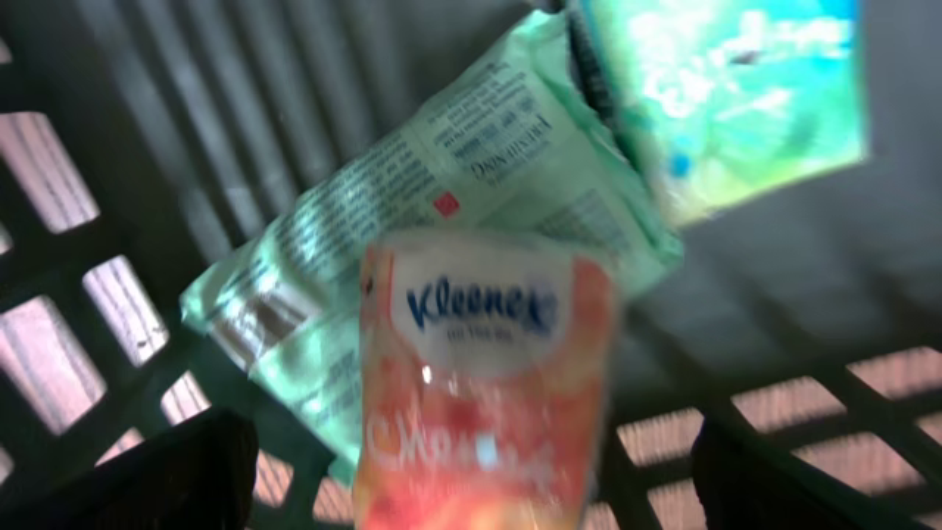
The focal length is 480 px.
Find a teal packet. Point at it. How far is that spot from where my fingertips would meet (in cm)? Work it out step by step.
Where the fingertips would meet: at (468, 435), depth ≈ 9.5 cm
Teal packet: at (730, 72), depth ≈ 10.2 cm
Forward = object depth − fingertip depth = 10.2 − 9.5 = 0.7 cm
Right of the fingertips ≈ 5.7 cm
Down from the fingertips ≈ -7.6 cm
Straight-line distance = √(forward² + right² + down²) = √(0.7² + 5.7² + (-7.6)²) = 9.5 cm
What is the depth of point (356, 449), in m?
0.14
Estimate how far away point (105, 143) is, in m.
0.12
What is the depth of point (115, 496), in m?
0.06
